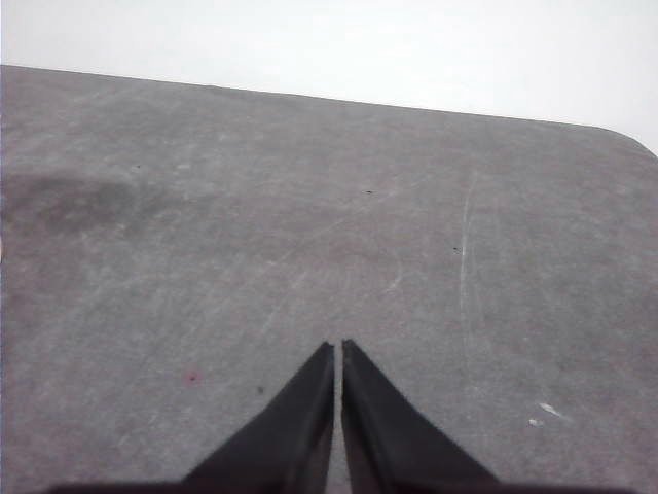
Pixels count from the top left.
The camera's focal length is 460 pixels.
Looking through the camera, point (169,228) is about 37 cm away.
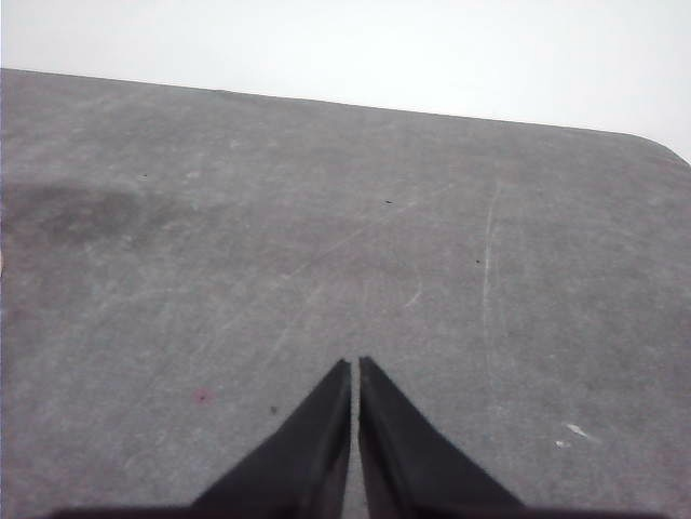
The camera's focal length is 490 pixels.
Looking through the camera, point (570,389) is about 28 cm away.
